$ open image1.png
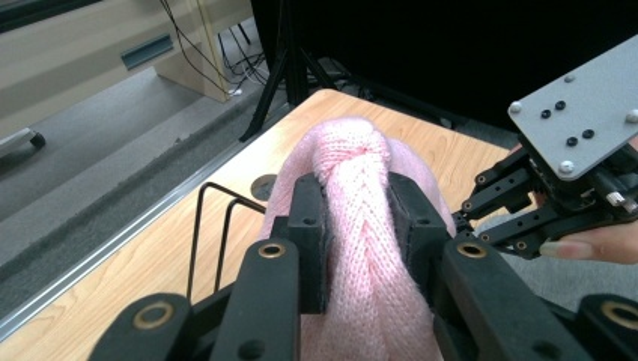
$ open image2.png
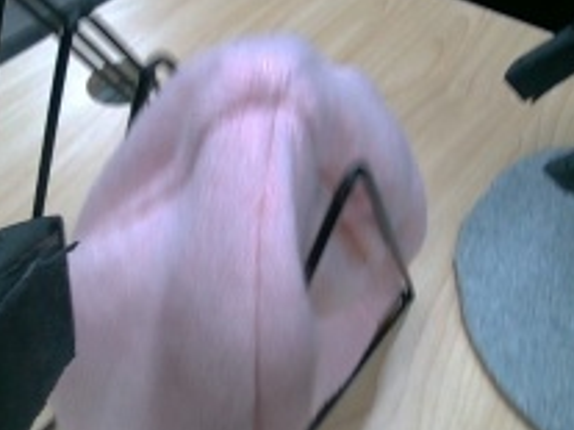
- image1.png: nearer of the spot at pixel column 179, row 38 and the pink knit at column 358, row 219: pink knit at column 358, row 219
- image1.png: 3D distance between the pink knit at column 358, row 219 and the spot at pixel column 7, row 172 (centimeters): 183
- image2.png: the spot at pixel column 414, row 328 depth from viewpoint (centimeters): 31
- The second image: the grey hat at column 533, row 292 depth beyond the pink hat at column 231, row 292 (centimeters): 21
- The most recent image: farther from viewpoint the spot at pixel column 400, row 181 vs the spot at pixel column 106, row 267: spot at pixel column 400, row 181
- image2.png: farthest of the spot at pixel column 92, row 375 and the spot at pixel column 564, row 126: spot at pixel column 564, row 126
